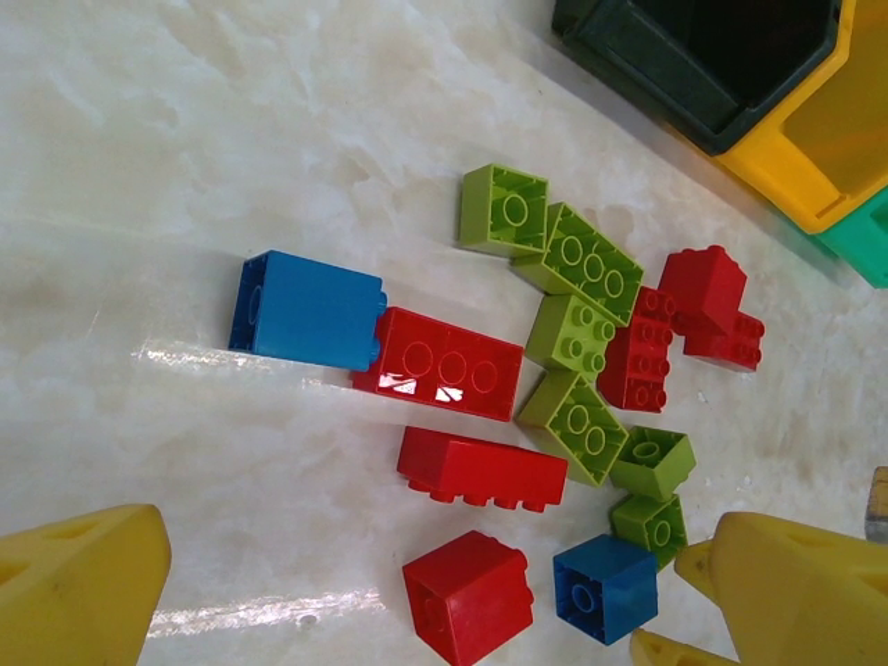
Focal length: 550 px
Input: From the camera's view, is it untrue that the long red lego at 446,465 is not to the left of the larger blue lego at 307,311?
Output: no
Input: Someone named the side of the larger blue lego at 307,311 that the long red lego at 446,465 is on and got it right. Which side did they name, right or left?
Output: right
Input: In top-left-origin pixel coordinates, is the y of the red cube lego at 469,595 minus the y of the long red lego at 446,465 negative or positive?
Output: positive
